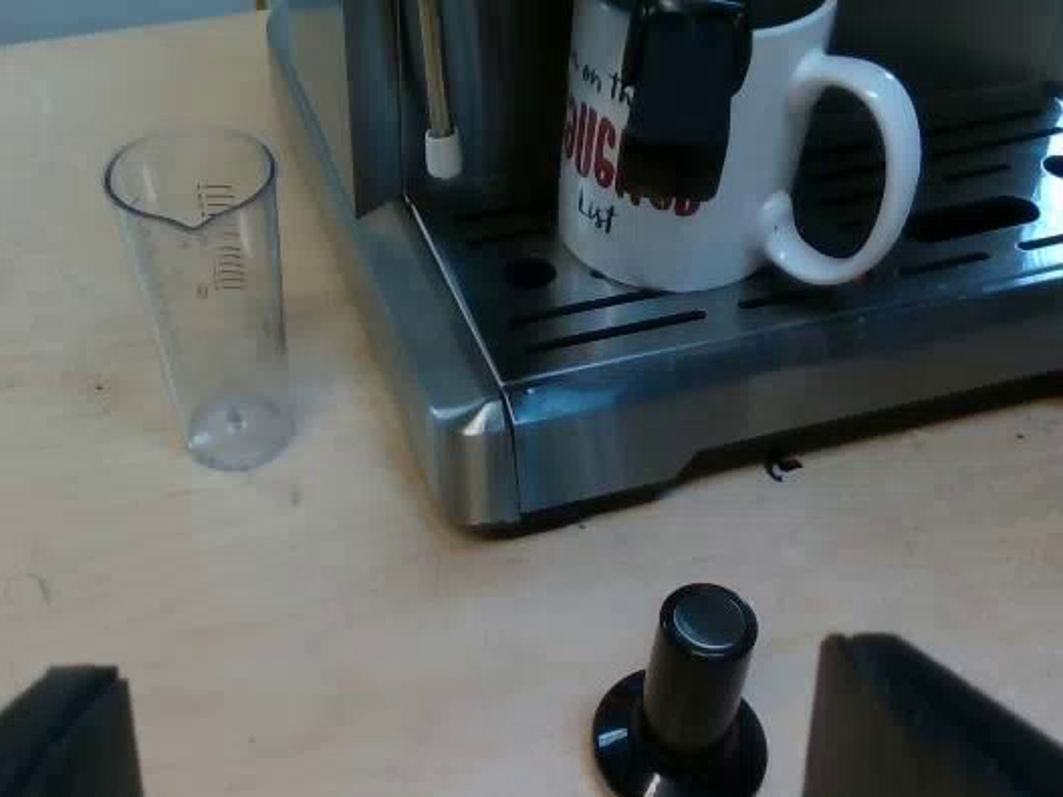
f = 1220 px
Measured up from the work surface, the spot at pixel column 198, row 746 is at 0.0 cm.
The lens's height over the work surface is 31.9 cm.
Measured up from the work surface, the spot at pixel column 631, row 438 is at 3.8 cm.
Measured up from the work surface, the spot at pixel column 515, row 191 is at 5.8 cm.
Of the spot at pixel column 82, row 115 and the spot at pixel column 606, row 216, the spot at pixel column 82, row 115 is lower.
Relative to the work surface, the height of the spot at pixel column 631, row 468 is 2.5 cm.
